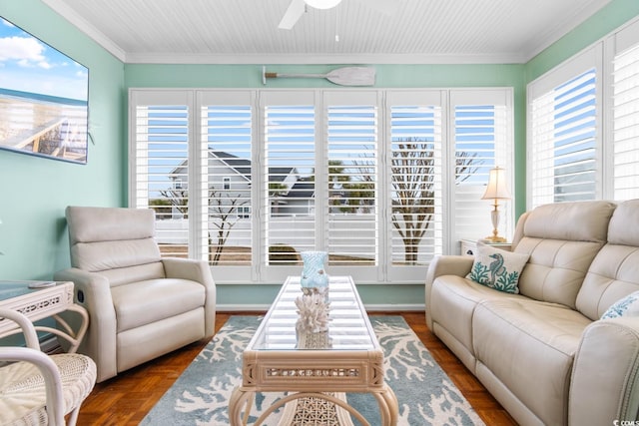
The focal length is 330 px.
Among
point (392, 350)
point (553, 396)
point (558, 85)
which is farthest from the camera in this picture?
point (558, 85)

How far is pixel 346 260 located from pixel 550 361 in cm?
218

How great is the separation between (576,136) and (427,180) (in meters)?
1.24

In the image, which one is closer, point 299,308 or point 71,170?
point 299,308

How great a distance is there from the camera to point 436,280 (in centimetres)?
265

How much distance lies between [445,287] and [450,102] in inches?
77.5

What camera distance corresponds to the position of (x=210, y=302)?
2.63 meters

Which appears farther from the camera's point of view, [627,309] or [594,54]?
[594,54]

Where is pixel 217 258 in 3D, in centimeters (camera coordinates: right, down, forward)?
(-106, 48, 340)

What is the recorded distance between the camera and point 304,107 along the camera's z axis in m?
3.40

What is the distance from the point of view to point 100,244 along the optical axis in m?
2.54

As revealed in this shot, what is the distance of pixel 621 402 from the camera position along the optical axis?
100 centimetres

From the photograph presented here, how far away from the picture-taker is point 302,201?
3.38 m

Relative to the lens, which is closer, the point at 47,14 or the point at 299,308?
the point at 299,308

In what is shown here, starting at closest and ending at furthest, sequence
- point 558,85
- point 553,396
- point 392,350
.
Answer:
point 553,396 < point 392,350 < point 558,85

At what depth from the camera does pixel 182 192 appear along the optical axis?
133 inches

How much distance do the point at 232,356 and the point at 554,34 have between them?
3.89 meters

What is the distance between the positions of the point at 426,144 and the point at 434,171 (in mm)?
289

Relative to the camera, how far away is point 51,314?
1.69 metres

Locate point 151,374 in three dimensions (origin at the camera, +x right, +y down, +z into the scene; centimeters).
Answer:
(-111, 106, 215)

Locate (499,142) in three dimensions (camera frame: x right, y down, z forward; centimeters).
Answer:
(187, -74, 340)

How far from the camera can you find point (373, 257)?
11.1 ft

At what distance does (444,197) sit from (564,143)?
1.08 metres
